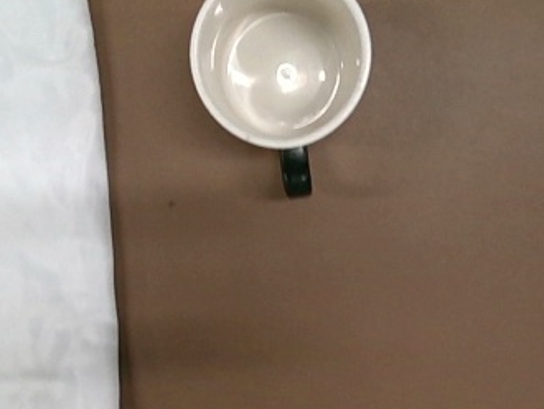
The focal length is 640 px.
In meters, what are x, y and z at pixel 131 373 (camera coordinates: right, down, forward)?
(-0.101, 0.121, 0.450)

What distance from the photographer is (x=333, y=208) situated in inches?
16.85

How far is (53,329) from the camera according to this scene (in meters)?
0.441

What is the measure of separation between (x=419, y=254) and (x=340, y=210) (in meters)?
0.061

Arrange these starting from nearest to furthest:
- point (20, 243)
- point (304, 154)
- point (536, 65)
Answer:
point (304, 154), point (536, 65), point (20, 243)

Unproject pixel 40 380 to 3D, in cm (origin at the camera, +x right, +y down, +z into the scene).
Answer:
(-16.3, 12.4, 44.3)

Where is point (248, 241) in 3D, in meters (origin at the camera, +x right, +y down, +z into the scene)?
(-0.016, 0.026, 0.435)

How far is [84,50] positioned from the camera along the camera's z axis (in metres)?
0.422

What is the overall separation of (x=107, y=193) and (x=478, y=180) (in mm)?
248

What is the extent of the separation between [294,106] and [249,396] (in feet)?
0.666

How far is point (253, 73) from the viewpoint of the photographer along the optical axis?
1.383 ft

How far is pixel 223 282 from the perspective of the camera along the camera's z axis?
1.440 ft

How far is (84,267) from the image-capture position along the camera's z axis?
436mm

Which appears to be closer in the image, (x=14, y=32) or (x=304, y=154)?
(x=304, y=154)

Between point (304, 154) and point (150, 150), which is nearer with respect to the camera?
point (304, 154)

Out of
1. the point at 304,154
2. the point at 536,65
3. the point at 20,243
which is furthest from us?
the point at 20,243

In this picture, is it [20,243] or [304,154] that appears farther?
[20,243]

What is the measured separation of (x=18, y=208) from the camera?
0.436 metres

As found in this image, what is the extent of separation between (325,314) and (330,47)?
0.577ft

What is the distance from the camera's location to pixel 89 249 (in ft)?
1.426

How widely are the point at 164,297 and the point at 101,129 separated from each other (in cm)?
12.1

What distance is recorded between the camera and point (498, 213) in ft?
1.372

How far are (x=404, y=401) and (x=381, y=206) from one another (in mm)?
138
